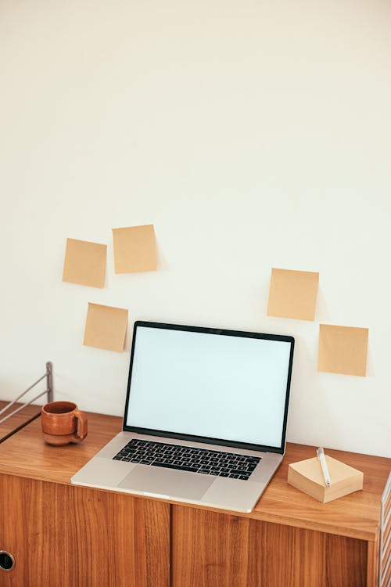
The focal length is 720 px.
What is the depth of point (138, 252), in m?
1.826
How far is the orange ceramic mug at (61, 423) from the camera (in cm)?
172.4
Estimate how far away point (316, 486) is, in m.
1.524
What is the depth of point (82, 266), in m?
1.878
